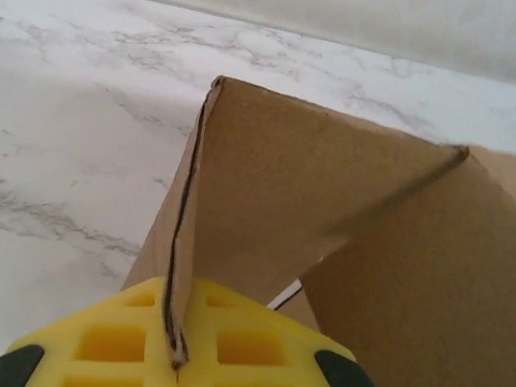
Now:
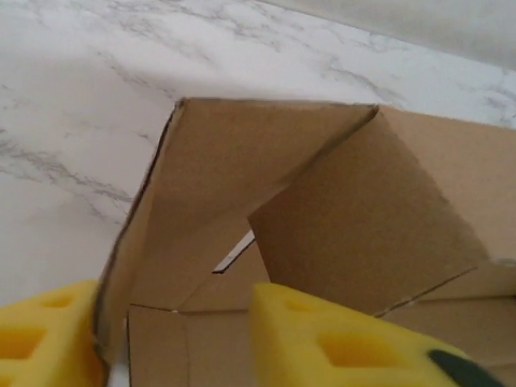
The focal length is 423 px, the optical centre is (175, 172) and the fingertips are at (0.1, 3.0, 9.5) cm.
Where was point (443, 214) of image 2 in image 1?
out of view
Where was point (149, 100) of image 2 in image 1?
[164, 140]
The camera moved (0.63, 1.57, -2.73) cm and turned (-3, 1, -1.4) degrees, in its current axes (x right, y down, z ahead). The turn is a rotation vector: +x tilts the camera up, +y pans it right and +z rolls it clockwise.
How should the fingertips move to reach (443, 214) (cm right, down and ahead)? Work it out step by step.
In image 1: out of view, so can't triangulate
Estimated depth ≈ 9.2 cm
Right of the camera = (x - centre x) * depth / focal length = (443 - 175) * 9.2 / 423 = 5.8 cm
Down from the camera = (y - centre y) * depth / focal length = (214 - 172) * 9.2 / 423 = 0.9 cm
Offset = (right, down, depth) - fingertips = (5.8, 0.9, 9.2) - (0.1, 3.0, 9.5) = (5.7, -2.1, -0.3) cm
If I closed now, would that point be between the fingertips? no
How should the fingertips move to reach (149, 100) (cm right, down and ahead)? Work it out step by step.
In image 1: (164, 140)
Lens distortion: small
Corrected for the turn = (164, 140) rotated by (3, -1, 1.4) degrees = (158, 117)
Shift in y = 117 - 100 = 17 px
Pixels from centre = 117 - 172 = -55 px
Depth = (focal length * move down - pixels from centre * move ahead) / shift = (423 * 1.57 - (-55) * (-2.73)) / 17 = (664.11 - 150.15) / 17 = 513.96 / 17 = 30.2 cm
Right of the camera = (x - centre x) * depth / focal length = (149 - 175) * 30.2 / 423 = -1.9 cm
Down from the camera = (y - centre y) * depth / focal length = (100 - 172) * 30.2 / 423 = -5.1 cm
Offset = (right, down, depth) - fingertips = (-1.9, -5.1, 30.2) - (0.1, 3.0, 9.5) = (-2.0, -8.1, 20.7) cm
If I closed now, would that point be between the fingertips? no
